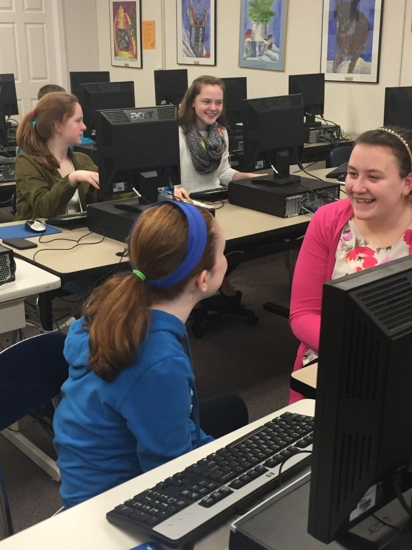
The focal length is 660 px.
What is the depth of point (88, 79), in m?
6.05
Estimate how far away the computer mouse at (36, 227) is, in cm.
278.1
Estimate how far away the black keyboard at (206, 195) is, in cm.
334.8
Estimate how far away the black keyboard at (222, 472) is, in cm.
110.5
